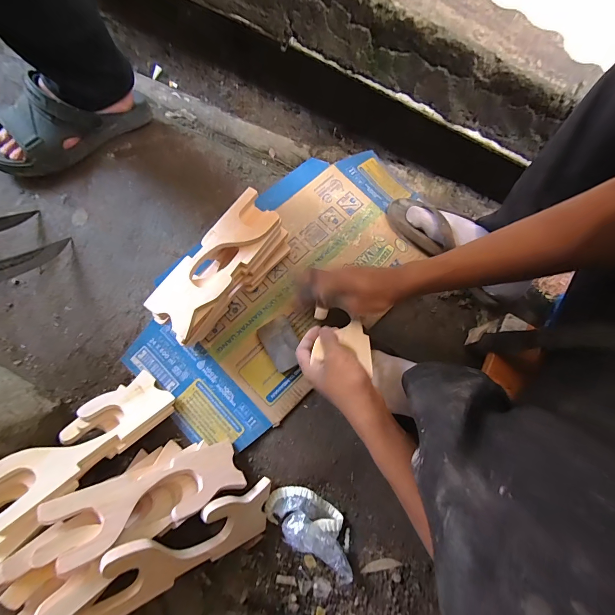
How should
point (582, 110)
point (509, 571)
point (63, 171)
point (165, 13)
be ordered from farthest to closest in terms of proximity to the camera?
point (165, 13)
point (63, 171)
point (582, 110)
point (509, 571)

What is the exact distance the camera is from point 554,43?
549 mm

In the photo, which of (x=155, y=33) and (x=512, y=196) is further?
(x=155, y=33)

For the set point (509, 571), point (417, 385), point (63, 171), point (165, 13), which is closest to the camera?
point (509, 571)

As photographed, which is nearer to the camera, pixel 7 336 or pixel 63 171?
pixel 7 336

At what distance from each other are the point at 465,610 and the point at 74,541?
39.6 centimetres

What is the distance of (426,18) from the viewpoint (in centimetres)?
54.3

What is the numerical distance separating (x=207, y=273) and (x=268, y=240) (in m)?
0.11

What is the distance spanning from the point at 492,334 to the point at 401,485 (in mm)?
287

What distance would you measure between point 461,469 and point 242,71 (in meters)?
0.93

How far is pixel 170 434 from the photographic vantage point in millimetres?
497

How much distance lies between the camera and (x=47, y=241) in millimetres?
557

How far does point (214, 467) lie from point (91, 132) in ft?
1.99

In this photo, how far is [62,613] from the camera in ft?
0.97

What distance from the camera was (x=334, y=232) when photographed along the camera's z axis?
579 mm

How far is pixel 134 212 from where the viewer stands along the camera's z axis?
562 mm

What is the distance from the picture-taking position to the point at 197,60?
32.17 inches

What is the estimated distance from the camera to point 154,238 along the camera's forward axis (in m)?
0.55

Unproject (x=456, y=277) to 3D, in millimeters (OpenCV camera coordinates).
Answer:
(167, -33, 361)

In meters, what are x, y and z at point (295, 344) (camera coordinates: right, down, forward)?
(-0.019, 0.058, 0.505)

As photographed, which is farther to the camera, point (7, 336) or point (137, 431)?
point (7, 336)

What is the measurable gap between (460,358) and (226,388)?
0.39 meters

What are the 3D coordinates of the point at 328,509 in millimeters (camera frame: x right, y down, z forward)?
(32, 305, 480)
